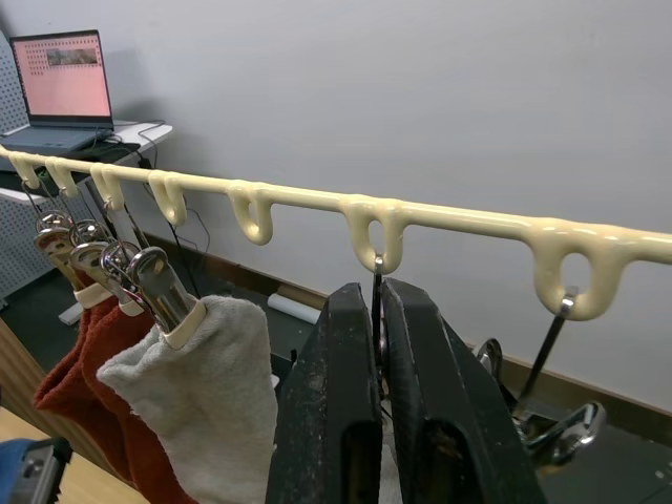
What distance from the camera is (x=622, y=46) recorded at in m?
0.564

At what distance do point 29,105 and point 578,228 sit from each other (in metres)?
1.370

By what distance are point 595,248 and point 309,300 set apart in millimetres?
1135

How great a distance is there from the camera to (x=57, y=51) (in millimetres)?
981

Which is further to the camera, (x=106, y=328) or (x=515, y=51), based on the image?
(x=515, y=51)

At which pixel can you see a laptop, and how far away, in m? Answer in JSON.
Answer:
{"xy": [67, 64], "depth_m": 0.980}

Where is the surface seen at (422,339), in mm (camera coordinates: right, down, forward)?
(15, 16, 72)

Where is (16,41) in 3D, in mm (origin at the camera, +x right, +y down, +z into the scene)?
(-805, -524, 1021)

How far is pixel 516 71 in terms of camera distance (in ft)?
2.094

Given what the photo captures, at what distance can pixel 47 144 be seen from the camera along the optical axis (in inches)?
37.92

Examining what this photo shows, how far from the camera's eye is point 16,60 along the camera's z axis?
104.4 centimetres

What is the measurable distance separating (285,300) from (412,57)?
0.768 meters

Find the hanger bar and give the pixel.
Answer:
(463, 215)

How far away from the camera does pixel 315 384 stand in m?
0.066

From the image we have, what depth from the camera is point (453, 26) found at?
64.3cm

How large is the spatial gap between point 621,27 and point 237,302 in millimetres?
660

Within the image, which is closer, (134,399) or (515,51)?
(134,399)

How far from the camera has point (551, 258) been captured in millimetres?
84

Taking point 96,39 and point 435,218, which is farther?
point 96,39
